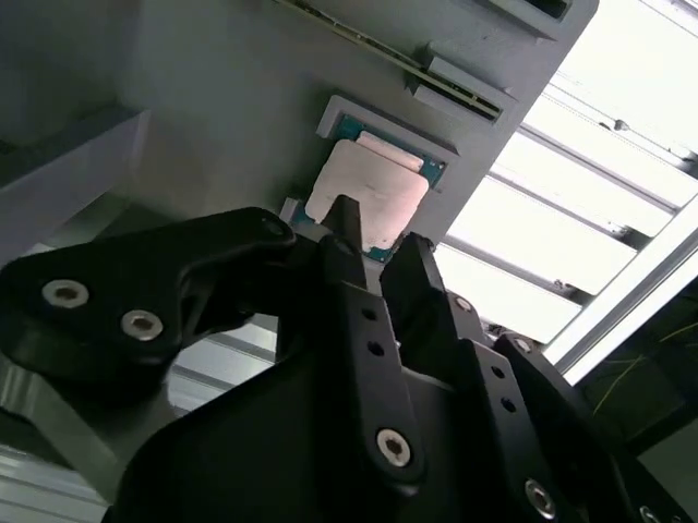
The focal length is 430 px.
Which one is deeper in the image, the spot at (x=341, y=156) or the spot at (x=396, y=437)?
the spot at (x=341, y=156)
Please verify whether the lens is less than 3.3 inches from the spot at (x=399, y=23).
no
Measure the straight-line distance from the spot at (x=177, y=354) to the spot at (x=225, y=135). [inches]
about 5.4 inches
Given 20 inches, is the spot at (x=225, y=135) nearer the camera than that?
yes
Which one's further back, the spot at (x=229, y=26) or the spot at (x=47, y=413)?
the spot at (x=229, y=26)
